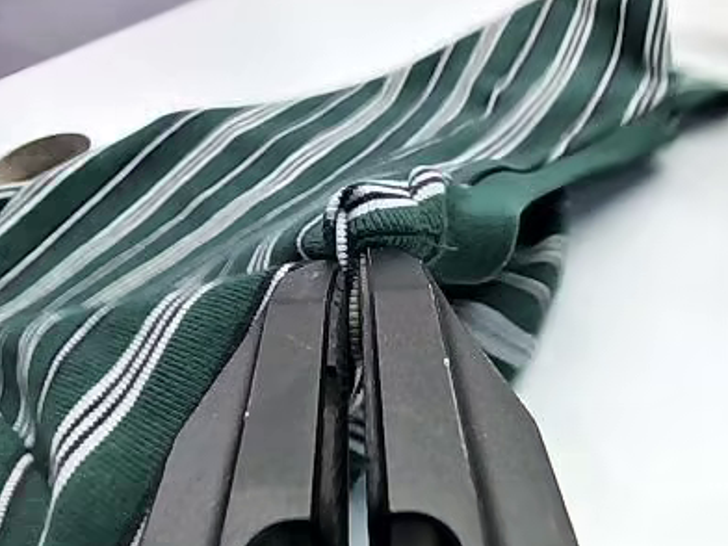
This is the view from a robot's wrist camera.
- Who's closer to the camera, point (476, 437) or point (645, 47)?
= point (476, 437)
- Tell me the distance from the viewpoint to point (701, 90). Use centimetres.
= 24.4
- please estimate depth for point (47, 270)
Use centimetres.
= 20.5
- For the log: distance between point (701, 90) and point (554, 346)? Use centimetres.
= 14.6
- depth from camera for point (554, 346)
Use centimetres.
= 17.3
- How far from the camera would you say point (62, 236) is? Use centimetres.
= 21.2
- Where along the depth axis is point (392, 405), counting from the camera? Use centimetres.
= 6.4
